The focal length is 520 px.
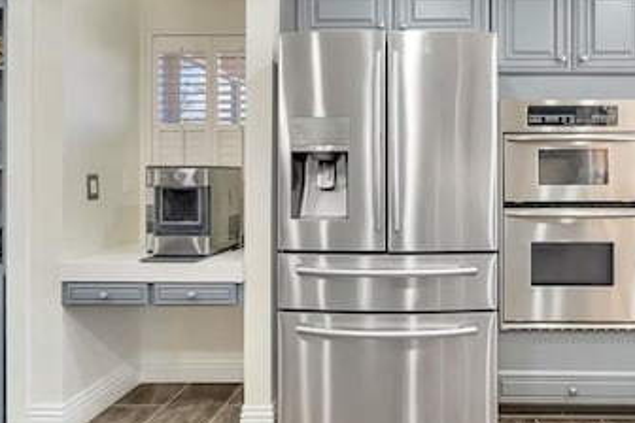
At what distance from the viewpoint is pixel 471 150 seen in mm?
2232

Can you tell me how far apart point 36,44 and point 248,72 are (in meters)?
1.07

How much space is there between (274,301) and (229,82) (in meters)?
1.53

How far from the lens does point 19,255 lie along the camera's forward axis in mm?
2953

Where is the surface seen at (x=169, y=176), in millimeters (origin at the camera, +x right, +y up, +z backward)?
(-702, 186, -2821)

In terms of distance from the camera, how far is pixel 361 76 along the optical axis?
230 centimetres

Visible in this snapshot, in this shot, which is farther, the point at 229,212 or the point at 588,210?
the point at 229,212

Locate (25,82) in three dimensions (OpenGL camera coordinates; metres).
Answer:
(-1.39, 0.65, -2.90)

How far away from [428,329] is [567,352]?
86cm

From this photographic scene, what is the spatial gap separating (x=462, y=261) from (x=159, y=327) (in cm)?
215

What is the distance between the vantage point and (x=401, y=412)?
236cm

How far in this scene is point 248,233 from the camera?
270cm

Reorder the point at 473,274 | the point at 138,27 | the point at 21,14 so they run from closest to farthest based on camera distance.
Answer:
the point at 473,274, the point at 21,14, the point at 138,27

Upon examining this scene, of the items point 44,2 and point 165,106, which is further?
point 165,106

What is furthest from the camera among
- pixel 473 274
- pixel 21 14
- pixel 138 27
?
pixel 138 27

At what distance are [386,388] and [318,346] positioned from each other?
1.16 ft

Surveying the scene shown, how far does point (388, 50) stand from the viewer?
226 cm

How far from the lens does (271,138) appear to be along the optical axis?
2666 millimetres

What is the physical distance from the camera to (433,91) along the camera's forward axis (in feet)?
7.36

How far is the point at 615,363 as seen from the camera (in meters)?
2.51

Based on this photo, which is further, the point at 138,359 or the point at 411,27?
the point at 138,359

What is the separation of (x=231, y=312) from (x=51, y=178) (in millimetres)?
1279

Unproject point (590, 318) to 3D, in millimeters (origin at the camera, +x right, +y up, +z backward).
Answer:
(1394, -550, -2494)
